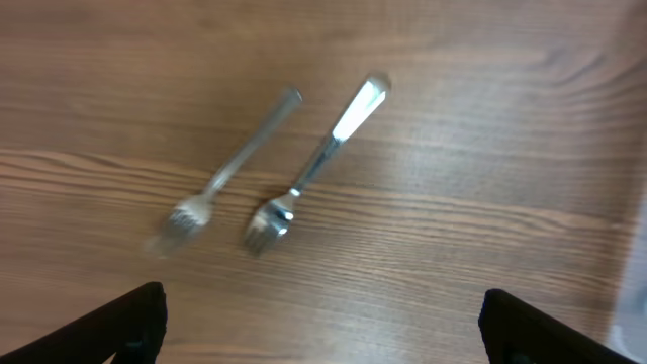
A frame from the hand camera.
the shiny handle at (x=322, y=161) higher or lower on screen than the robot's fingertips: higher
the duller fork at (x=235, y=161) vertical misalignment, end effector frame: down: 34mm
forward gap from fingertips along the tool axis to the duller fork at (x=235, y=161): 186mm
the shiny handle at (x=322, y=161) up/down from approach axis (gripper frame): down: 31mm
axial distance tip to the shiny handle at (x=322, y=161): 181mm
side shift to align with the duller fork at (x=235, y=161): left: 75mm
